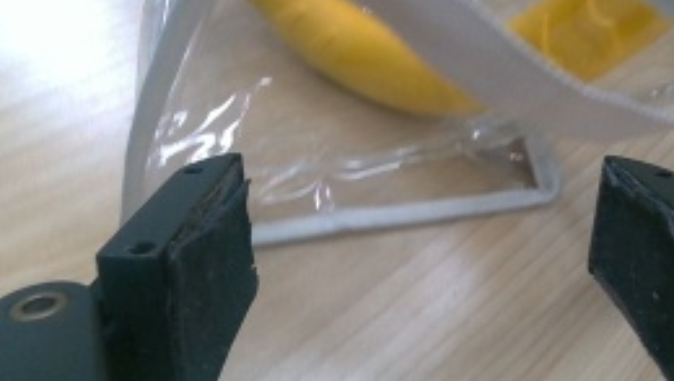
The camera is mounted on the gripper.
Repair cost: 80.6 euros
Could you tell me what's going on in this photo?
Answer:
Two black gripper fingers are held over a light wood-grain surface, where a clear plastic bag with grey edging lies near a curved yellow object.
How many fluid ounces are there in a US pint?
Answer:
A US pint holds 16 US fluid ounces.
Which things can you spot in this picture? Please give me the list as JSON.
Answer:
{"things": ["clear plastic bag with grey edging", "curved yellow object", "grey strap", "flat see-through yellow piece", "black gripper fingers", "light wood-grain surface"]}
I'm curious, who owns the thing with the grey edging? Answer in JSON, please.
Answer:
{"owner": null, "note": "The photo can't tell me who owns it."}
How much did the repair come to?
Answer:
80.6 euros
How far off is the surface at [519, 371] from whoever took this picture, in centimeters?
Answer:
22 centimetres
